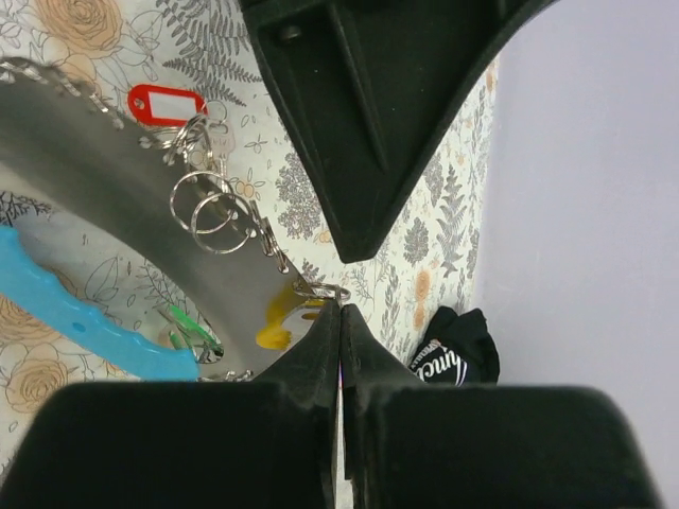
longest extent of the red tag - 1.8 in.
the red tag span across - 0.9 in.
